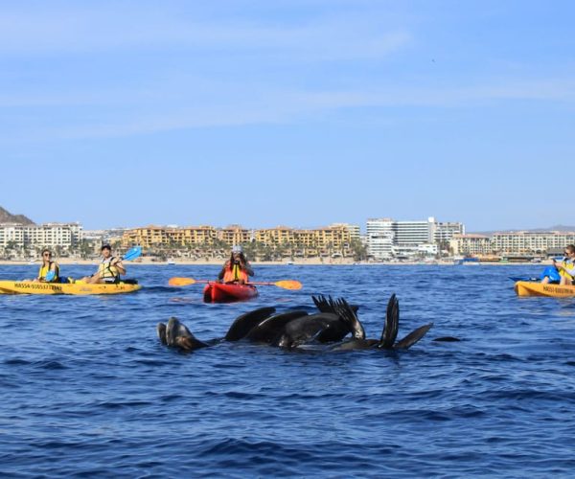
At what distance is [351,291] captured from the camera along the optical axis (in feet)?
131

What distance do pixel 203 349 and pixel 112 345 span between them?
2039 millimetres

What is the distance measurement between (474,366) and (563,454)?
4934 millimetres

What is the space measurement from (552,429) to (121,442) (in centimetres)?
404

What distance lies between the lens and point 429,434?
8383 millimetres

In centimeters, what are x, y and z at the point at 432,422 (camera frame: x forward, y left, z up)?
(887, -142, -180)

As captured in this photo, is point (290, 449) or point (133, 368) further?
point (133, 368)

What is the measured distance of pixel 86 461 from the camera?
7.43 m

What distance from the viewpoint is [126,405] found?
9633 mm

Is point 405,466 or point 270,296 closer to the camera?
point 405,466

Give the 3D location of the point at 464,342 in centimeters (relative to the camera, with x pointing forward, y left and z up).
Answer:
(1564, -306, -178)

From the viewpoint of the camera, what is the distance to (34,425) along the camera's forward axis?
867cm

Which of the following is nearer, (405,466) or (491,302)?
(405,466)

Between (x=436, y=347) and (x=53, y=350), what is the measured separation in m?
6.14

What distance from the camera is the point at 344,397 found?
33.0ft

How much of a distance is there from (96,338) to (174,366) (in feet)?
14.6

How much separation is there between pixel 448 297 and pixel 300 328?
69.3 feet

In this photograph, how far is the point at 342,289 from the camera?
42.7m

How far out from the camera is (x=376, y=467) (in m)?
7.29

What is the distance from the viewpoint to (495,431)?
8.55 m

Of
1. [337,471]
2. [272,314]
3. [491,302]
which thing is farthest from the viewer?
[491,302]

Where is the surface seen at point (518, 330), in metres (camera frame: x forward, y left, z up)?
(18.03, -4.62, -1.83)

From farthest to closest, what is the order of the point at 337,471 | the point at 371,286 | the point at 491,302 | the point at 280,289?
the point at 371,286
the point at 280,289
the point at 491,302
the point at 337,471
